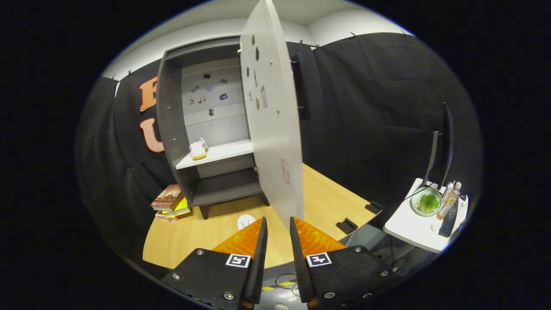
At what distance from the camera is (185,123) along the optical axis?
0.584 metres

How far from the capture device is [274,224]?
1.655 ft

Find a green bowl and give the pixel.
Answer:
(426, 201)

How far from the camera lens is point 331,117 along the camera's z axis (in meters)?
1.073

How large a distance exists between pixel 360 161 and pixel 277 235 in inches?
33.89

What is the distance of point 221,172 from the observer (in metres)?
0.752

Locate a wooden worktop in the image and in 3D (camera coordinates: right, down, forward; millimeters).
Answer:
(193, 237), at (-352, 361, 418)

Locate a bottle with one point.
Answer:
[450,200]

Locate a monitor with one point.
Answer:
(443, 146)

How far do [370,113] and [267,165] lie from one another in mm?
821

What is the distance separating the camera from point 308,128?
1.097 metres

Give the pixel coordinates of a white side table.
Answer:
(409,228)

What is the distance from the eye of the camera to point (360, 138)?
0.892 m

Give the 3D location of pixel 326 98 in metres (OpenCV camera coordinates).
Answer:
(0.398, -0.603, 1.039)

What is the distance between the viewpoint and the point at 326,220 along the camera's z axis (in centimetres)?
48.9

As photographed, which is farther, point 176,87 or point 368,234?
point 368,234

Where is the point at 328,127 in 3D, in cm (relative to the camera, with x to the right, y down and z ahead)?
(42.7, -33.2, 114.0)

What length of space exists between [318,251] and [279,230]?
0.458m

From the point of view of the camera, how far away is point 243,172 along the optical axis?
0.760 meters

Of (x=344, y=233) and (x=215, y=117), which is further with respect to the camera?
(x=215, y=117)

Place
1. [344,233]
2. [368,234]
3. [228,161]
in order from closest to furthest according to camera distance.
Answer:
[344,233] → [228,161] → [368,234]

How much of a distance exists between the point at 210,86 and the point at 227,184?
1.898 feet
